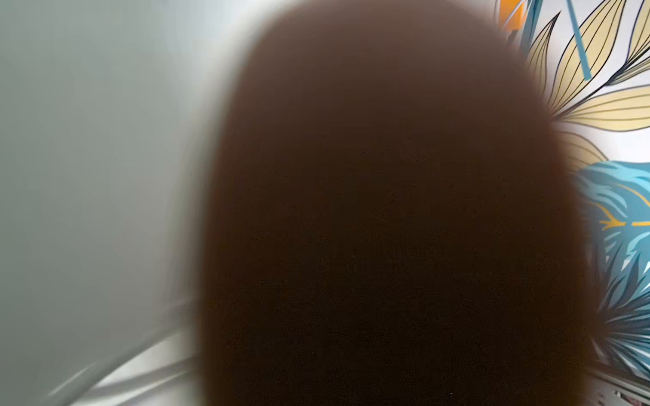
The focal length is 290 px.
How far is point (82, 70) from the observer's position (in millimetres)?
70

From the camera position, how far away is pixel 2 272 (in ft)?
0.220

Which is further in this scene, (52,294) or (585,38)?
(585,38)

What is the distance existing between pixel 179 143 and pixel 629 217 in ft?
2.366

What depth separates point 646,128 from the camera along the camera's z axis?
0.436 m

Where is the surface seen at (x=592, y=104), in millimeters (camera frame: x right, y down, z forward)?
(463, -160, 467)

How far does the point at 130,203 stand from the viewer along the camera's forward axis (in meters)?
0.084

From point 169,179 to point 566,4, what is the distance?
0.642 metres

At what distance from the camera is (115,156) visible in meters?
0.079

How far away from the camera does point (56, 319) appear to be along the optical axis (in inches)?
3.00

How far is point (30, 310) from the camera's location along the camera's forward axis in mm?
72

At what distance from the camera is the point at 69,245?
75 millimetres

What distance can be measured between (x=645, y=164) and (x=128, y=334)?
707 millimetres

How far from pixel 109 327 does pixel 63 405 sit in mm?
19

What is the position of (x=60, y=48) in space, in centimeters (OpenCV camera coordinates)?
(-5.8, -3.2, 6.7)

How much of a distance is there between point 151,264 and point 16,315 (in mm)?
28

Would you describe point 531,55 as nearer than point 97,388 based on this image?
No

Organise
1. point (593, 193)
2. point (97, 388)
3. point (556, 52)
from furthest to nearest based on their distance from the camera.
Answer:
point (593, 193), point (556, 52), point (97, 388)

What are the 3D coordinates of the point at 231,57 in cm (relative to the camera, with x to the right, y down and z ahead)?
(-3.1, -4.6, 9.8)

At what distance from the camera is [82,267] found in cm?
7.8

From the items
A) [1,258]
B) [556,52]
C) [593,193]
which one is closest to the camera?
[1,258]
